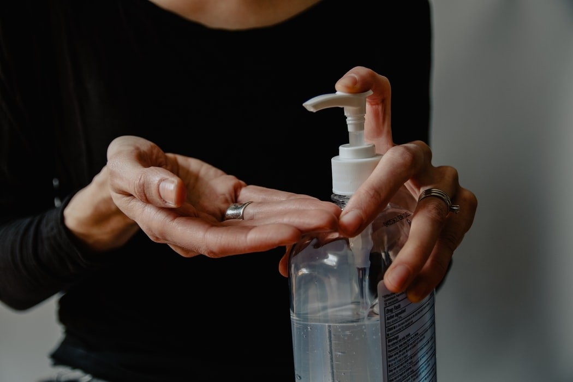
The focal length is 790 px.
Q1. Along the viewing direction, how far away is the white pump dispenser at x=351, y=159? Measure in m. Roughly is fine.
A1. Its depth is about 0.47 m.

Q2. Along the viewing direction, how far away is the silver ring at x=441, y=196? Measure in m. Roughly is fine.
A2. Its depth is about 0.50 m.

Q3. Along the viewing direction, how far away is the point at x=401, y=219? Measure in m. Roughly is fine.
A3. Its depth is about 0.51 m.

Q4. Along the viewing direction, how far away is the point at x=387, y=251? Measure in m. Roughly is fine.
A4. Its depth is about 0.49 m.

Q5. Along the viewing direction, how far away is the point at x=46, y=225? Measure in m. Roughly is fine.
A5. Its depth is about 0.63 m.

